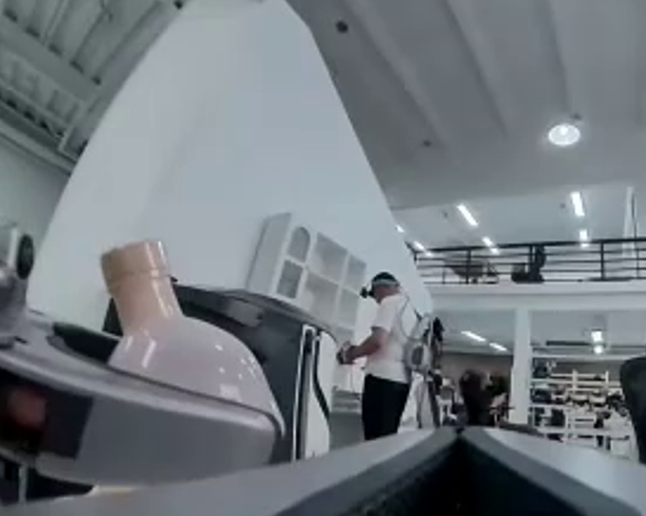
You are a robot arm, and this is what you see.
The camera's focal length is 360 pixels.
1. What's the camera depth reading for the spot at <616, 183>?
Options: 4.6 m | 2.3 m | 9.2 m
4.6 m
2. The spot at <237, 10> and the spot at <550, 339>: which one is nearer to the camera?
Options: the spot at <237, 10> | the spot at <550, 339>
the spot at <237, 10>
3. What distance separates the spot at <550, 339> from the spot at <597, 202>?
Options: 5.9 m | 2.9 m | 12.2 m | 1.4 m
2.9 m
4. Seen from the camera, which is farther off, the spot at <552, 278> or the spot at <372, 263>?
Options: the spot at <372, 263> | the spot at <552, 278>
the spot at <552, 278>
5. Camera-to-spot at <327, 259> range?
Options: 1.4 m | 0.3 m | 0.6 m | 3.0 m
3.0 m
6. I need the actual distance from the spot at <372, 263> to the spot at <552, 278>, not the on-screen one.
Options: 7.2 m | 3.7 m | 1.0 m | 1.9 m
3.7 m
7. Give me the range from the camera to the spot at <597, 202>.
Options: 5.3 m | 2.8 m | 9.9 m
5.3 m
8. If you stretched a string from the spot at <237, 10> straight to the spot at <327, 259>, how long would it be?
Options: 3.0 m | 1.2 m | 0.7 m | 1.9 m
1.9 m
